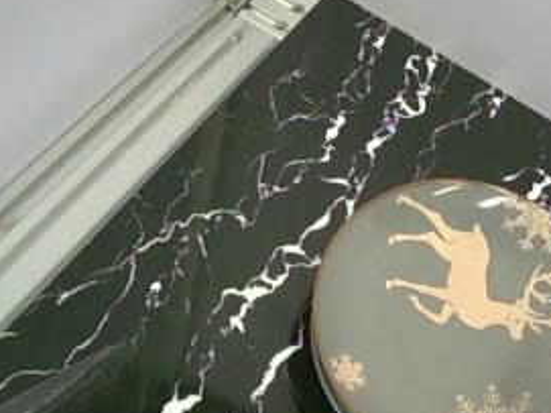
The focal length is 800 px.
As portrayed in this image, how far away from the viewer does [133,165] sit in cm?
58.4

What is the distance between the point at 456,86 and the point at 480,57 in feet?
0.11

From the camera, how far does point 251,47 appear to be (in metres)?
0.68

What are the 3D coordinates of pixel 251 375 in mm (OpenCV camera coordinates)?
(-15, 107, 502)

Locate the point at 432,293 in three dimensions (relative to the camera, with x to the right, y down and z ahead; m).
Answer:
(0.105, 0.059, 0.522)

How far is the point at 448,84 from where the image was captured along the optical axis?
0.69m

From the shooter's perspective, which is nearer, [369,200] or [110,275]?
[110,275]

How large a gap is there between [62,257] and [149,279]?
0.185ft

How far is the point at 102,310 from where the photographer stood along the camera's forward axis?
1.678ft

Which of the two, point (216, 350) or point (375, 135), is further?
point (375, 135)

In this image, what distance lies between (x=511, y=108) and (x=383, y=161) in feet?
0.49

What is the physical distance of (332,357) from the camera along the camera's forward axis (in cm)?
48.0

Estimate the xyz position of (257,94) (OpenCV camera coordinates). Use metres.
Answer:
(-0.013, -0.087, 0.642)

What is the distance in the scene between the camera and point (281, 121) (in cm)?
63.0

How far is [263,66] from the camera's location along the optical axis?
0.66 m

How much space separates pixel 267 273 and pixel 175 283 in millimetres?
62

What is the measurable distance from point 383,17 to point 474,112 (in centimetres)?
12.4

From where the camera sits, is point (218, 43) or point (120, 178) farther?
point (218, 43)

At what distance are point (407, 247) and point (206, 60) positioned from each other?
0.796 feet

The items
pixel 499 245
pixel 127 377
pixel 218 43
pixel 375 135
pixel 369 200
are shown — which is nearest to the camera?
pixel 127 377

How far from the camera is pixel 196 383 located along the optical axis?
493 millimetres

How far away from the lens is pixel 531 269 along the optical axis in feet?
1.75

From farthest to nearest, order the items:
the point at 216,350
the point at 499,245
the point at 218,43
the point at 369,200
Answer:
the point at 218,43
the point at 369,200
the point at 499,245
the point at 216,350
